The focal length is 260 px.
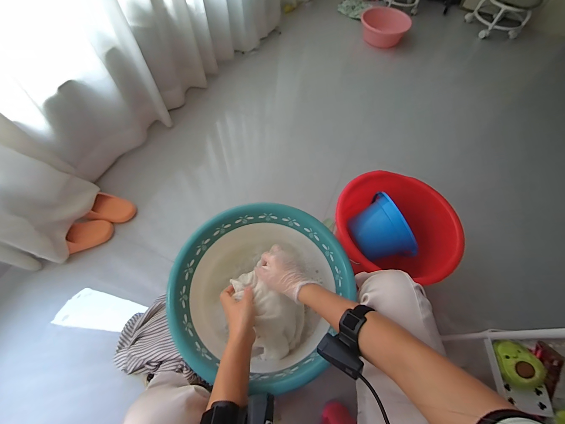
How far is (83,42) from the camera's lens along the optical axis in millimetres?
810

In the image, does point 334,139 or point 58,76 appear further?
point 334,139

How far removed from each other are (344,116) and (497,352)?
2174 millimetres

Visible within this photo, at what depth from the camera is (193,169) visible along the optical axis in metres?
1.65

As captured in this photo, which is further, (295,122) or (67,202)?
(295,122)

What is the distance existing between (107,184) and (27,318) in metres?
0.53

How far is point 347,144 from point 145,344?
223.7 centimetres

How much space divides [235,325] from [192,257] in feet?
0.62

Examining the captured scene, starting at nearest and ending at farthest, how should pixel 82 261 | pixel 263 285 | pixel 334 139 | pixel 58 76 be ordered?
pixel 263 285, pixel 58 76, pixel 82 261, pixel 334 139

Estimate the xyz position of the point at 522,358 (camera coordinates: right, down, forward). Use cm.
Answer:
(50.2, 30.6, 53.6)

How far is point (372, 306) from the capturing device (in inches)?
17.37

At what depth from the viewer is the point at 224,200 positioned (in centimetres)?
214.0

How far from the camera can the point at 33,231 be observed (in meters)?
0.78

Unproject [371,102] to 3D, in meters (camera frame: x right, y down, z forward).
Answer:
(0.774, -0.951, 2.215)

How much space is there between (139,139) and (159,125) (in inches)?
5.53

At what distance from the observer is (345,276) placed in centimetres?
53.9

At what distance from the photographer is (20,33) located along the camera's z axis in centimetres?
68.9

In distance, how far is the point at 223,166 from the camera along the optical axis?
6.303 ft

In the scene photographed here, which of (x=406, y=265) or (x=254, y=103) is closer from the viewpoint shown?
(x=406, y=265)

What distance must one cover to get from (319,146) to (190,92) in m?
1.50

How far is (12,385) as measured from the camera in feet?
2.40

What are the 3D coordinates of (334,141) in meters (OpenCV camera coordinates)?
(0.506, -0.683, 2.471)

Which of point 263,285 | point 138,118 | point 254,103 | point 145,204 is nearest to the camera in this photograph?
point 263,285
